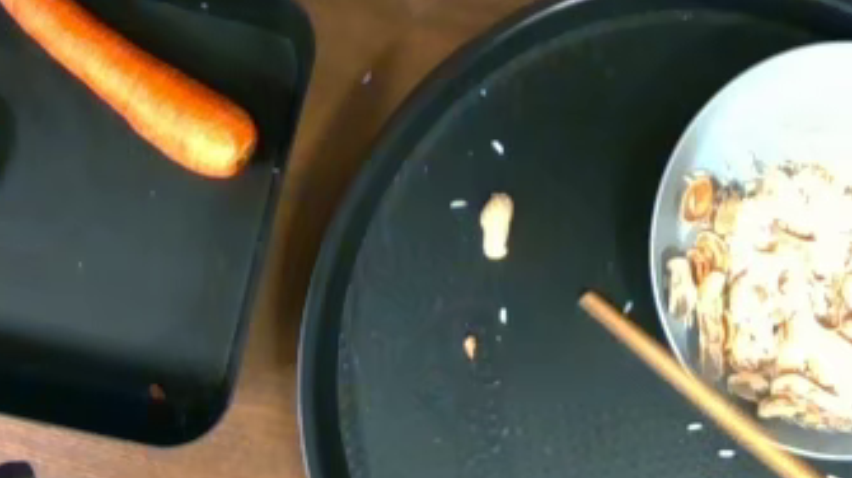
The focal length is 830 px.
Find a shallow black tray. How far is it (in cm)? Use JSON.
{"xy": [54, 314], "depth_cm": 35.4}
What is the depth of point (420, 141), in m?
0.367
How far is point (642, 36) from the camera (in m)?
0.380
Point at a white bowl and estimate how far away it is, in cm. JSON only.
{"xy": [840, 105], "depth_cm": 38.3}
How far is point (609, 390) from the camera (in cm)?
37.7
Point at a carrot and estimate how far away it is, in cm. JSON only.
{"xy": [179, 113], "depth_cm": 33.2}
